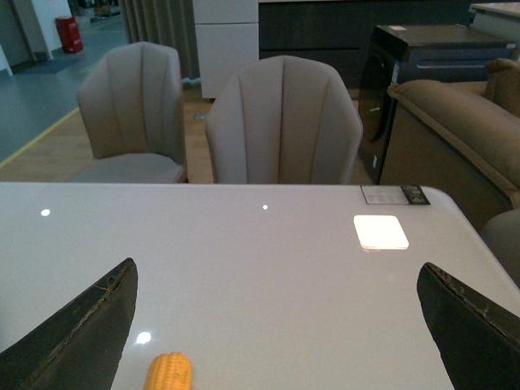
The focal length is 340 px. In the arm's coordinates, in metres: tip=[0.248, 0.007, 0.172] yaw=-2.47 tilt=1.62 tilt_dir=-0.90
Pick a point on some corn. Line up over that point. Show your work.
Corn: at (167, 376)
Spot straight below the gripper: below the picture
Gap right in the picture ≈ -0.103 m
Gap up in the picture ≈ 0.152 m
Picture right, in the arm's axes = (cos(yaw), sin(yaw)) = (cos(-2.47), sin(-2.47)) = (-0.783, -0.622)
Picture up, in the arm's axes = (-sin(yaw), cos(yaw)) = (0.622, -0.783)
Move = gap right * picture right + gap up * picture up = -0.103 * (-0.783, -0.622) + 0.152 * (0.622, -0.783) = (0.175, -0.055) m
New position = tip + move = (0.248, 0.007) + (0.175, -0.055) = (0.423, -0.048) m
Distance to move = sqrt(0.175^2 + (-0.055)^2) = 0.183 m
Lined up before the move (within 0.02 m)? 0.183 >= 0.02, so no
